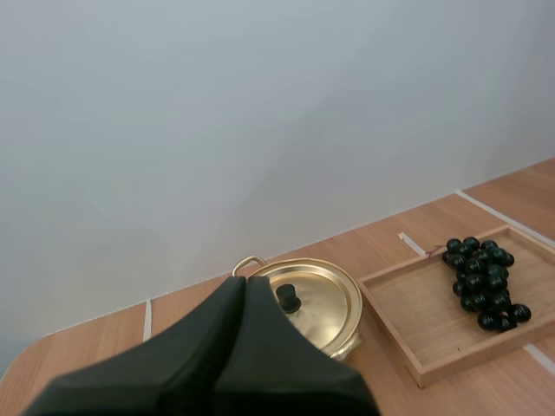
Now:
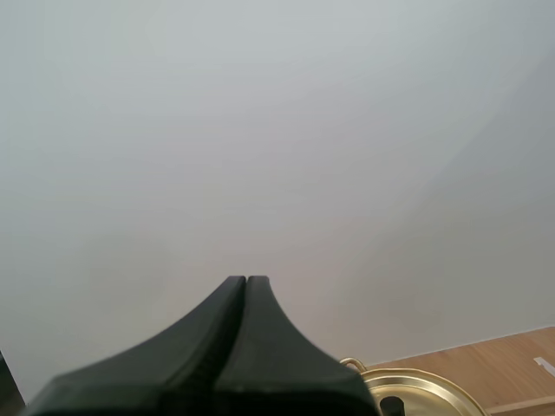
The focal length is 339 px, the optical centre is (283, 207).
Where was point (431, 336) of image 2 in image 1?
[322, 227]
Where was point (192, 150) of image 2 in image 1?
[50, 51]
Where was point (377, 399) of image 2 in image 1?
[274, 287]
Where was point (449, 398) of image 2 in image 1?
[332, 277]
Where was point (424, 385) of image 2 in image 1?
[313, 269]
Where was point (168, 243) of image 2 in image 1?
[44, 164]
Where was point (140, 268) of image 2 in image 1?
[15, 195]
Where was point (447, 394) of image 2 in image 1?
[330, 274]
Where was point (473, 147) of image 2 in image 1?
[361, 49]
